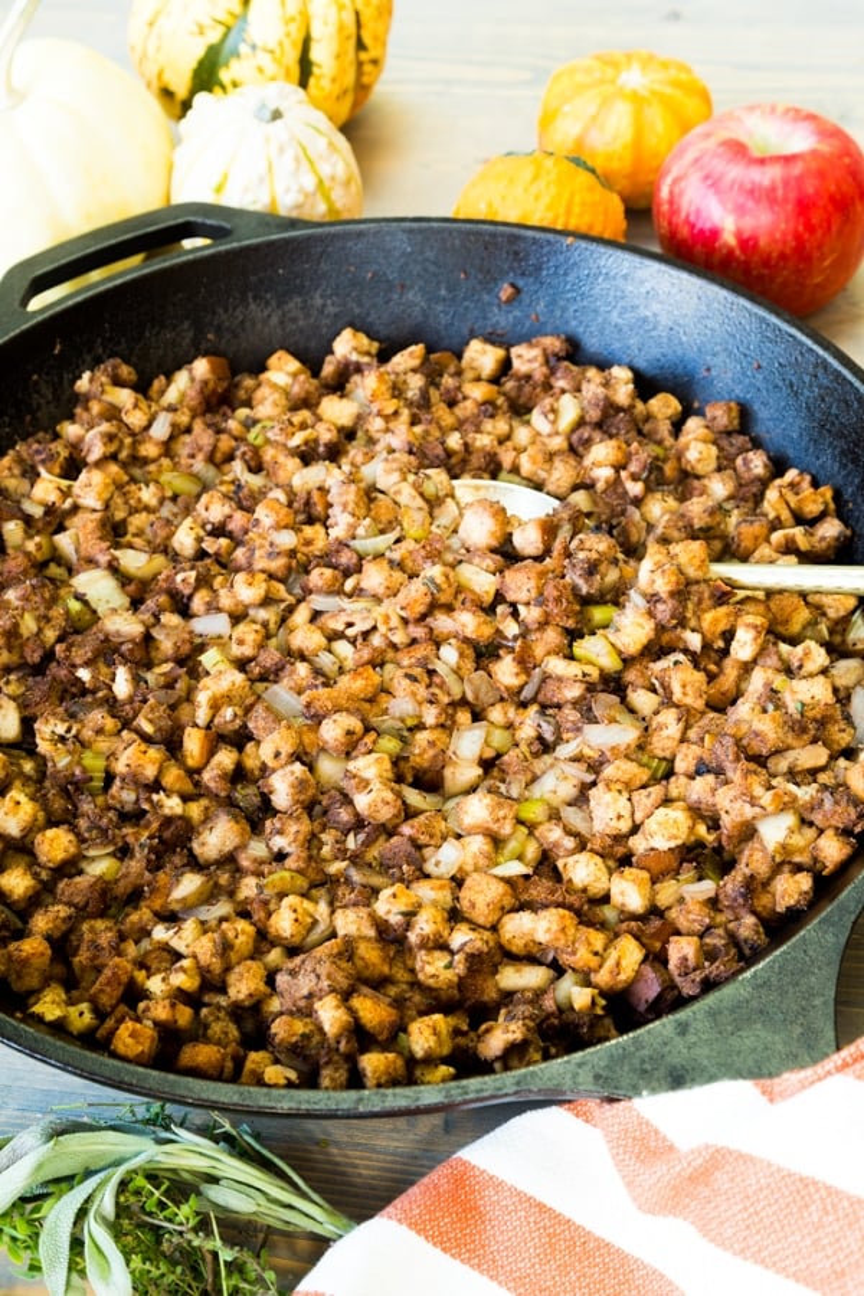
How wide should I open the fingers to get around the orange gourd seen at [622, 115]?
about 7.2 centimetres
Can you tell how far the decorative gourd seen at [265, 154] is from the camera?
about 80.5 centimetres
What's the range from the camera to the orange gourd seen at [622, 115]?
about 84.9 centimetres
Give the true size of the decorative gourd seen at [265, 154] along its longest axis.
about 7.2 centimetres
